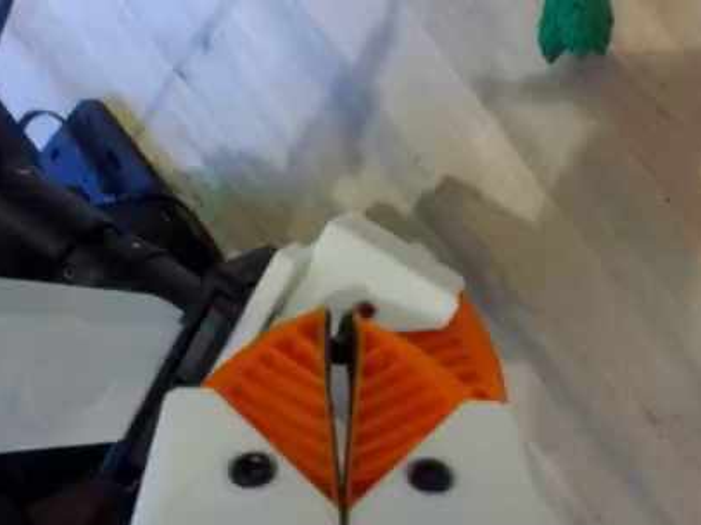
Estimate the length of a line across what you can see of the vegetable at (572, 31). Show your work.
Real size: about 3.4 cm
Edges: (537, 31), (610, 31)
Apparent size = 610 - 537 = 73 px
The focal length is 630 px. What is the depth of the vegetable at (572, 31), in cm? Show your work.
Depth = focal length * real size / apparent size = 630 * 3.4 / 73 = 29.3 cm
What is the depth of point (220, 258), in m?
0.437
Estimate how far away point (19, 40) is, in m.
0.450
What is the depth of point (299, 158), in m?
0.399
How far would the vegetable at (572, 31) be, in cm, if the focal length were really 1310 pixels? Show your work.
Depth = focal length * real size / apparent size = 1310 * 3.4 / 73 = 61.0 cm
